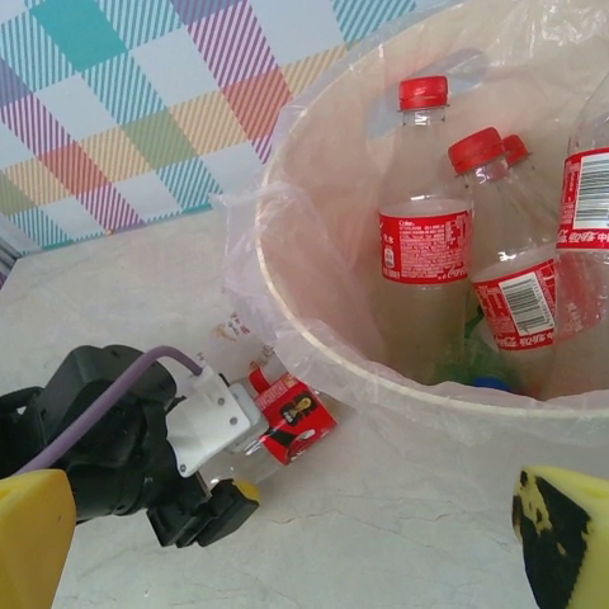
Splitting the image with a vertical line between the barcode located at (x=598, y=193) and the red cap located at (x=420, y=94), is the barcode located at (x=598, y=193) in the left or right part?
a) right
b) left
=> a) right
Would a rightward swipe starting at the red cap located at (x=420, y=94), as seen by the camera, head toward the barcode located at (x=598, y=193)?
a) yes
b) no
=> a) yes
